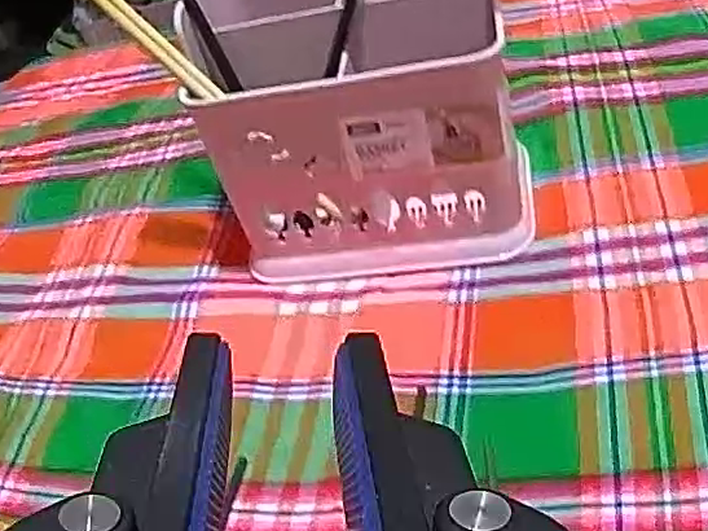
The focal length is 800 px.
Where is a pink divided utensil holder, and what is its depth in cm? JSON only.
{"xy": [392, 165], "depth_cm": 36.0}
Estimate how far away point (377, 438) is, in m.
0.10
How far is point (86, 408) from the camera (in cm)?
37.1
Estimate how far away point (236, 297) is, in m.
0.40
